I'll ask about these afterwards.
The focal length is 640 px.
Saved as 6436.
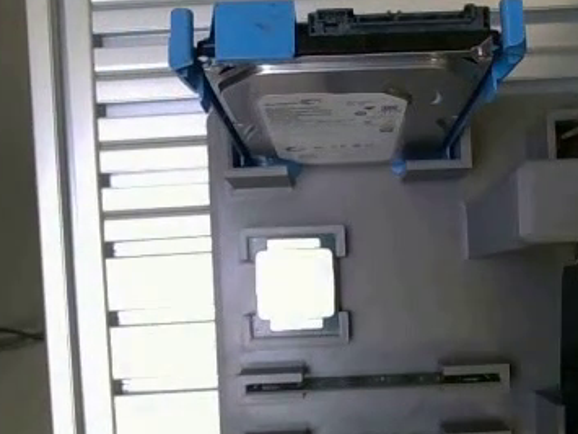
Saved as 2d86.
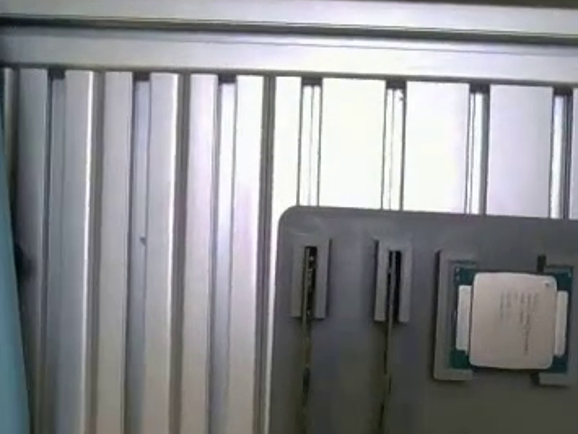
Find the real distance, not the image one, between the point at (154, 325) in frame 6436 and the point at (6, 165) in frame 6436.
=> Roughly 104.0 centimeters
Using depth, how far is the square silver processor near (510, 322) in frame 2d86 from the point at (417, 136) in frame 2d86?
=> Roughly 9.7 centimeters
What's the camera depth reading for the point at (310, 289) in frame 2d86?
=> Roughly 27.5 centimeters
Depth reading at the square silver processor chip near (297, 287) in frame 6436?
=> Roughly 34.5 centimeters
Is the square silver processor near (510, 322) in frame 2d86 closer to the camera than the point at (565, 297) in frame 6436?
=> Yes
